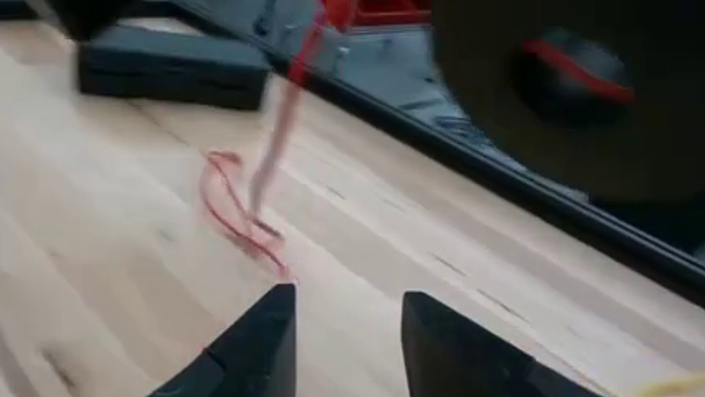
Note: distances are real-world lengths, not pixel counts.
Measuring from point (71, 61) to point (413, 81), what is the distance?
119.76 inches

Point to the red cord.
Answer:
(251, 209)

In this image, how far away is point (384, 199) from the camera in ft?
1.27

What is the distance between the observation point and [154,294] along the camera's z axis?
0.25 meters

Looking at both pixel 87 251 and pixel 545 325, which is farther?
pixel 545 325

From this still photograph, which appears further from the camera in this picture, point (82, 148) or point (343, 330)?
point (82, 148)

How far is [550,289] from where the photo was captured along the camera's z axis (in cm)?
34.0

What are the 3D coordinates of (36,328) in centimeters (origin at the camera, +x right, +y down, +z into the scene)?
(-13.4, 5.5, 21.0)

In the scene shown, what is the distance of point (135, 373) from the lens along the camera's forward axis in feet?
0.68

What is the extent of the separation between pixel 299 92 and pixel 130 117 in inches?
7.16

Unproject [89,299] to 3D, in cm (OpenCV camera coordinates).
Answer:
(-12.1, 4.6, 23.2)

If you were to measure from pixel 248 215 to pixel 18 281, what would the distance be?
5.25 inches

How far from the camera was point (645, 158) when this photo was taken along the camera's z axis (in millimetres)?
104

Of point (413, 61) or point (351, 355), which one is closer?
point (351, 355)

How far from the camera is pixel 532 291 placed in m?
0.33

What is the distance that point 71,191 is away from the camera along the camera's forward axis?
299 millimetres

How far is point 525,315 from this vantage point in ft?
1.01

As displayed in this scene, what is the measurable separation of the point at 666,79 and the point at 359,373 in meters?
0.18
